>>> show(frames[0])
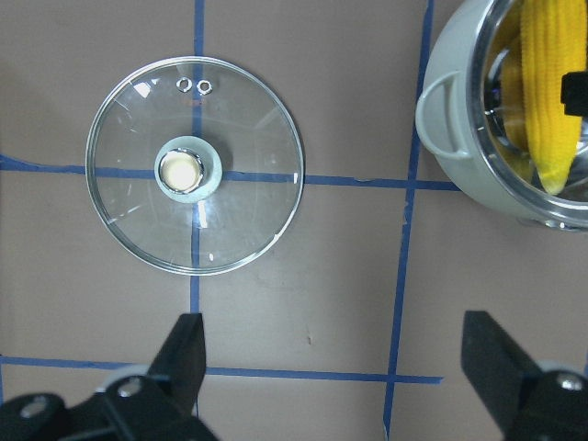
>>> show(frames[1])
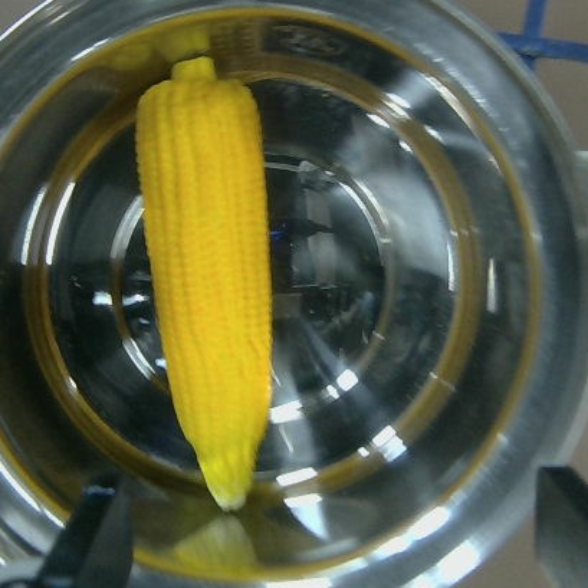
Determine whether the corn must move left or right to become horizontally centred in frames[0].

left

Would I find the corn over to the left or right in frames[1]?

left

